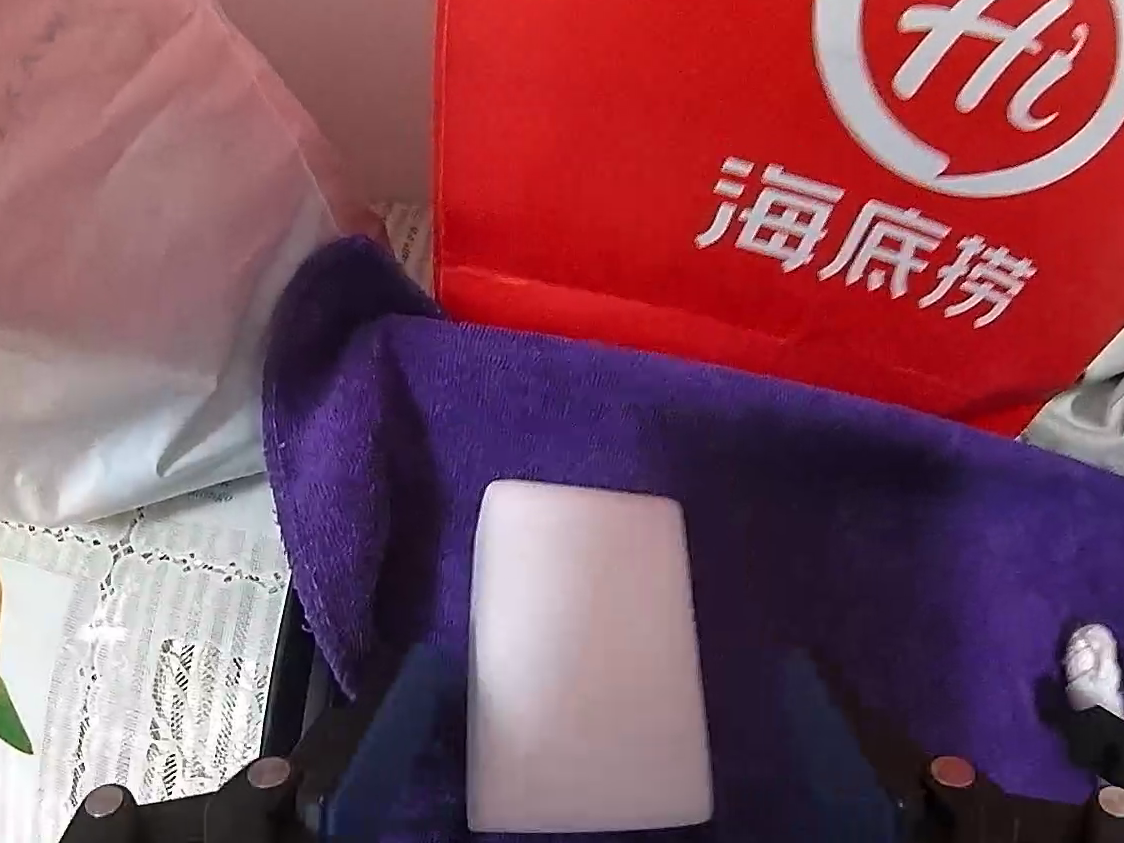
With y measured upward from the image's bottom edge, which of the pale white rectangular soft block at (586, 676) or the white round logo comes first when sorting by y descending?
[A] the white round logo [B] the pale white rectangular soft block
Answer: A
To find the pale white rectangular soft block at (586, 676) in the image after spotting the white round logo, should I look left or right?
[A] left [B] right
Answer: A
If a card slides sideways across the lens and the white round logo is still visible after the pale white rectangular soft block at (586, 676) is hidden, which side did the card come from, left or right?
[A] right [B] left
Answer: B
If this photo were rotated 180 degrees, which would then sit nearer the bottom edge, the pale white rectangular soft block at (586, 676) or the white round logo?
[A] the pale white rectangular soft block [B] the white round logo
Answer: B
